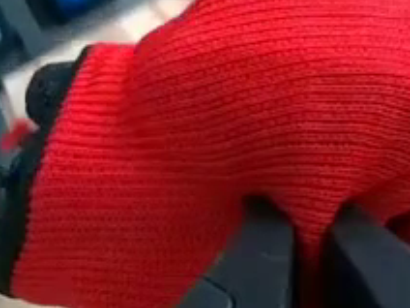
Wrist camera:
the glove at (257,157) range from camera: 10.2 centimetres
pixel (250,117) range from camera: 10.1 centimetres
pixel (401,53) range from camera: 10.3 centimetres
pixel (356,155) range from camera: 9.8 centimetres
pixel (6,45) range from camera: 174.6 centimetres
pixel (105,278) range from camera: 12.1 centimetres
